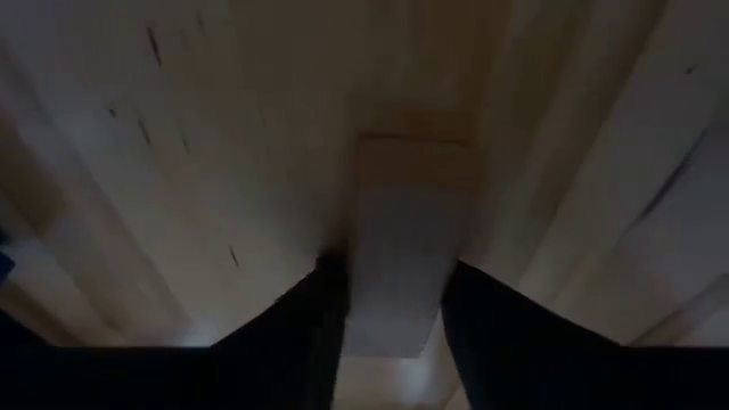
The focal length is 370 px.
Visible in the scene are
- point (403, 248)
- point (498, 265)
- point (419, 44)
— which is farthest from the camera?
point (498, 265)

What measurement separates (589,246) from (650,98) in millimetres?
44

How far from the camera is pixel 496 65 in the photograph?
2.55 inches

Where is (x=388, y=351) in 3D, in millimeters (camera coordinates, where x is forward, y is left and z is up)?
(118, -7, -46)

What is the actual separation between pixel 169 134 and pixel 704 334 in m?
0.179

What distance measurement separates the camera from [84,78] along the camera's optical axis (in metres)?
0.069

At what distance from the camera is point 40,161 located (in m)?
0.084

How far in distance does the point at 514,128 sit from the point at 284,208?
0.056m

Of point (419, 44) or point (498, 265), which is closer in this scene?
point (419, 44)

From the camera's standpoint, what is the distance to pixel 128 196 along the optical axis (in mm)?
91

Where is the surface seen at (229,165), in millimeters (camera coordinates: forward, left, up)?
(83, 31, 10)

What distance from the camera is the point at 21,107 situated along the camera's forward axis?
74mm

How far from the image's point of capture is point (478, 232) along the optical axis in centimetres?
9.5

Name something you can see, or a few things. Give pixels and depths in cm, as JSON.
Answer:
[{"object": "tan wooden block", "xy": [395, 246], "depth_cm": 8.4}]

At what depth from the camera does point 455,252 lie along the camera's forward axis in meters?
0.085

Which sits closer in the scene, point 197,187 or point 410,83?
point 410,83

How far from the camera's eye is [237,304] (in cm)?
12.5
